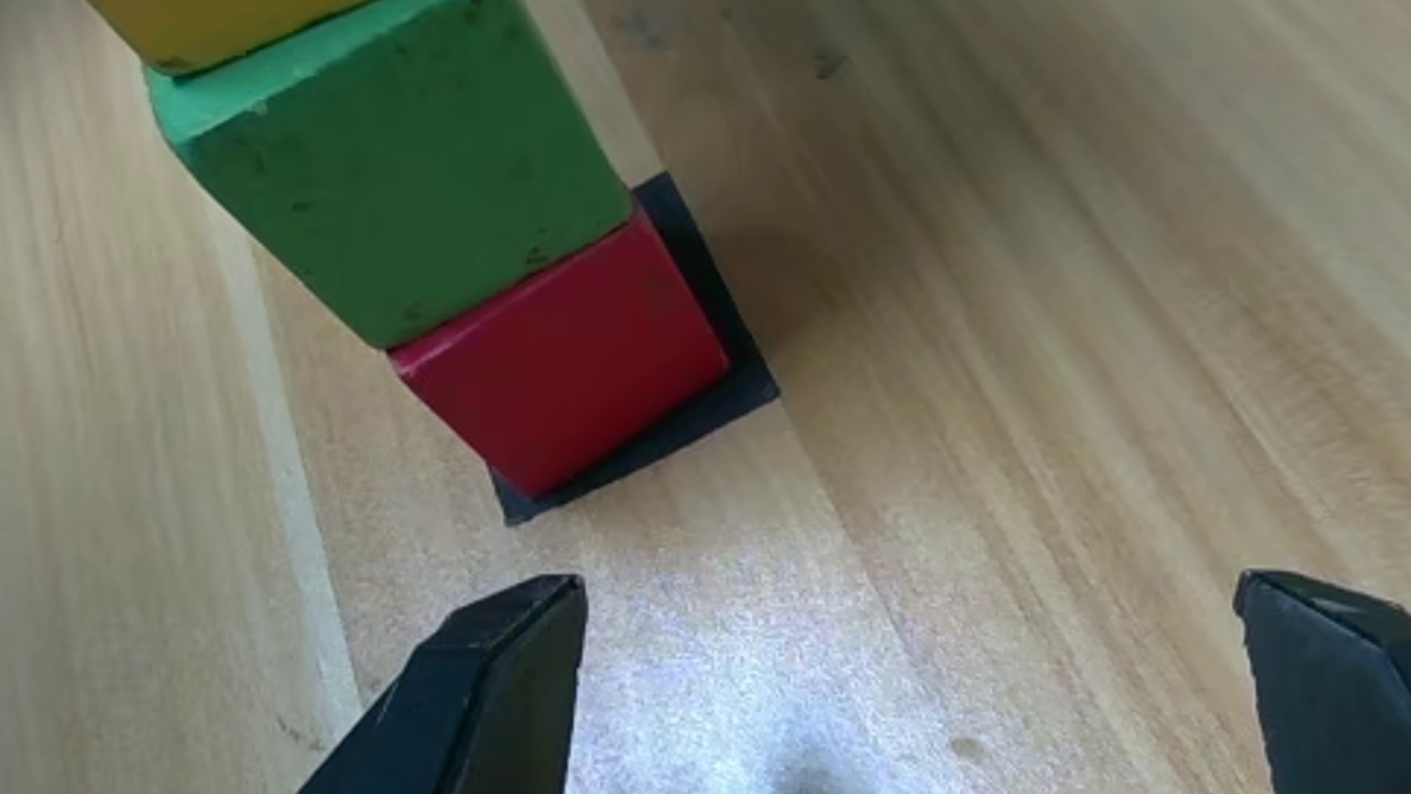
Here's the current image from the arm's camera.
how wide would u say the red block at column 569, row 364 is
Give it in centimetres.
4.0
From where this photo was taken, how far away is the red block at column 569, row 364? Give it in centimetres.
16.7
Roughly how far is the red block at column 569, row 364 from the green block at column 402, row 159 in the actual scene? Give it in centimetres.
4.2
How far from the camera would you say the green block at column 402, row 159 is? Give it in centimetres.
13.0
